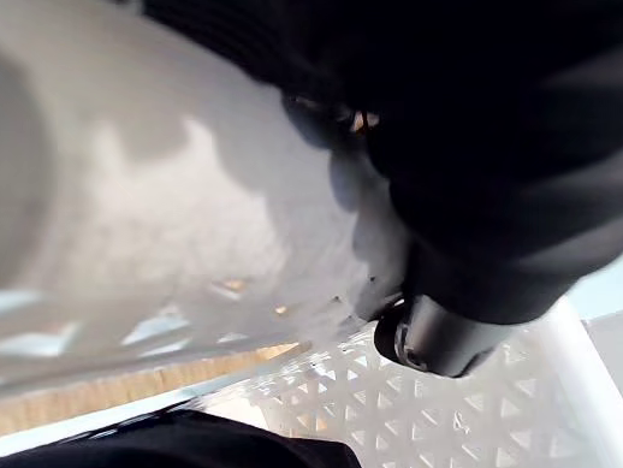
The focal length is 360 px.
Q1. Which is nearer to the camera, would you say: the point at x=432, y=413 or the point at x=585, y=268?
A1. point at x=585, y=268

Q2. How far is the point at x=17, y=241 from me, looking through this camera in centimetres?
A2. 3.7

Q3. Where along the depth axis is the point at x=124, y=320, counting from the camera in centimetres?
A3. 4.7

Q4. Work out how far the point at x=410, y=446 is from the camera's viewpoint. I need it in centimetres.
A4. 15.1

